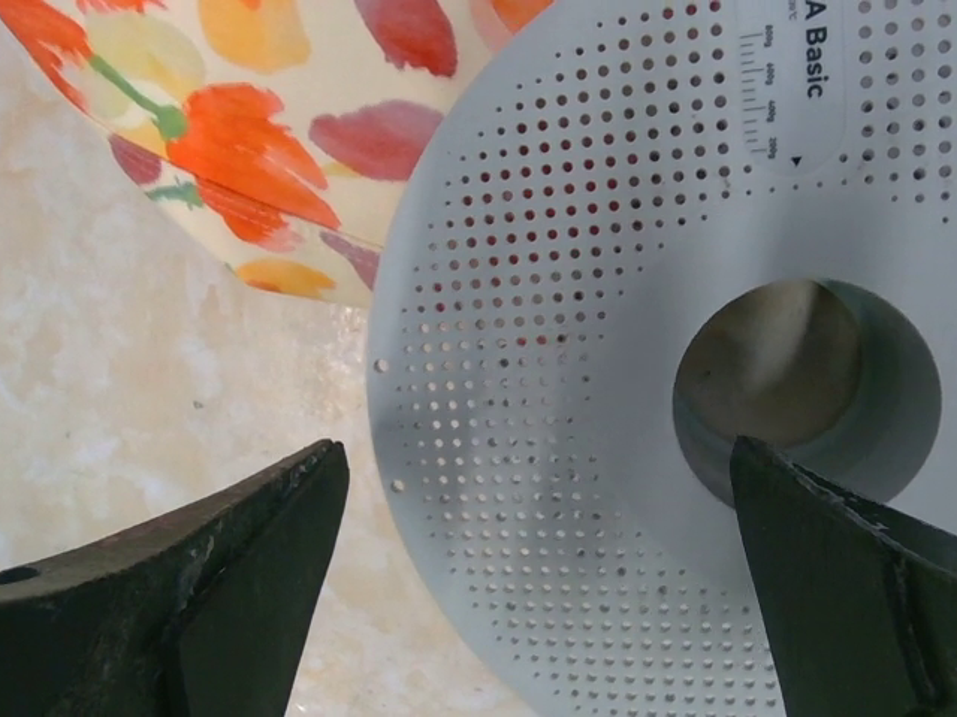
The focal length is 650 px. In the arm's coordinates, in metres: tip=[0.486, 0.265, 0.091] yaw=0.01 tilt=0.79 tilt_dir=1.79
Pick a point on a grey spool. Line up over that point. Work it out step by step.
Grey spool: at (645, 182)
Spot straight below the gripper: (538, 452)
Offset right in the picture ~ 0.024 m
Offset up in the picture ~ 0.058 m
Picture right, in the arm's axes = (cos(yaw), sin(yaw)) = (cos(0.01), sin(0.01)) = (1.000, 0.010)
Picture up, in the arm's axes = (-sin(yaw), cos(yaw)) = (-0.010, 1.000)
Move = offset right * picture right + offset up * picture up = 0.024 * (1.000, 0.010) + 0.058 * (-0.010, 1.000) = (0.023, 0.058) m
Goal = tip + move = (0.486, 0.265) + (0.023, 0.058) = (0.509, 0.323) m
Distance to move = sqrt(0.023**2 + 0.058**2) = 0.062 m
Lined up to begin with (within 0.02 m)? 0.062 >= 0.02, so no
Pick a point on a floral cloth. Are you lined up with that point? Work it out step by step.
Floral cloth: at (266, 103)
Spot straight below the gripper: (538, 452)
Offset right in the picture ~ -0.066 m
Offset up in the picture ~ 0.081 m
Picture right, in the arm's axes = (cos(yaw), sin(yaw)) = (cos(0.01), sin(0.01)) = (1.000, 0.010)
Picture up, in the arm's axes = (-sin(yaw), cos(yaw)) = (-0.010, 1.000)
Move = offset right * picture right + offset up * picture up = -0.066 * (1.000, 0.010) + 0.081 * (-0.010, 1.000) = (-0.067, 0.080) m
Goal = tip + move = (0.486, 0.265) + (-0.067, 0.080) = (0.419, 0.345) m
Distance to move = sqrt((-0.067)**2 + 0.080**2) = 0.104 m
Lined up (within 0.02 m)? 0.104 >= 0.02, so no
